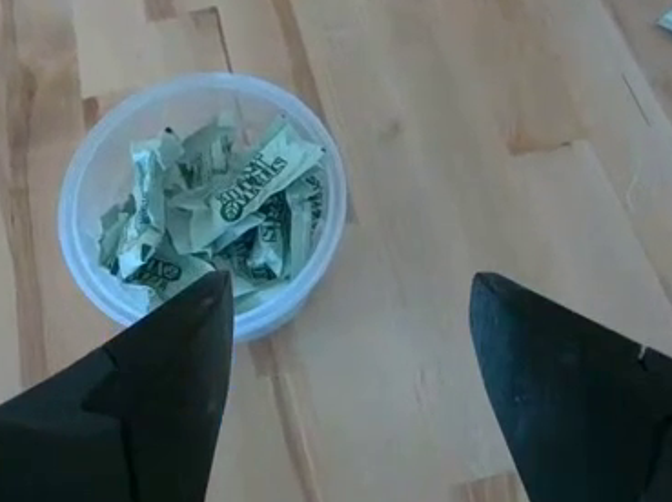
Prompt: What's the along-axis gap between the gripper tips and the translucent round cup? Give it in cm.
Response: 13.8 cm

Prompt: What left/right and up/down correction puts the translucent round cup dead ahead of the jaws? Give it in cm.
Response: left 5.9 cm; up 0.9 cm

